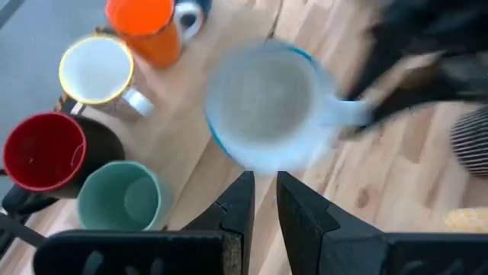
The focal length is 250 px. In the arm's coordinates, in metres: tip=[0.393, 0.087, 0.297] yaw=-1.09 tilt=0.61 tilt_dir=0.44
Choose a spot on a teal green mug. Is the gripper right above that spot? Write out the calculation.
Teal green mug: at (126, 199)
Where the gripper would land: (247, 199)
Error right in the image ≈ -0.175 m
Error up in the image ≈ -0.001 m
Image right, in the arm's axes = (cos(yaw), sin(yaw)) = (cos(-1.09), sin(-1.09)) = (0.462, -0.887)
Image up, in the arm's axes = (-sin(yaw), cos(yaw)) = (0.887, 0.462)
Move = error right · image right + error up · image up = -0.175 · (0.462, -0.887) + (-0.001) · (0.887, 0.462) = (-0.082, 0.155) m
Target = tip + move = (0.393, 0.087) + (-0.082, 0.155) = (0.311, 0.242) m
Length of the move = √((-0.082)² + 0.155²) = 0.175 m
Lined up (within 0.02 m)? 0.175 ≥ 0.02, so no
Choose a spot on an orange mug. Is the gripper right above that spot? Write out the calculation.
Orange mug: at (145, 20)
Where the gripper would land: (247, 199)
Error right in the image ≈ -0.129 m
Error up in the image ≈ 0.211 m
Image right, in the arm's axes = (cos(yaw), sin(yaw)) = (cos(-1.09), sin(-1.09)) = (0.462, -0.887)
Image up, in the arm's axes = (-sin(yaw), cos(yaw)) = (0.887, 0.462)
Move = error right · image right + error up · image up = -0.129 · (0.462, -0.887) + 0.211 · (0.887, 0.462) = (0.128, 0.212) m
Target = tip + move = (0.393, 0.087) + (0.128, 0.212) = (0.521, 0.299) m
Length of the move = √(0.128² + 0.212²) = 0.248 m
Lined up (within 0.02 m)? 0.248 ≥ 0.02, so no
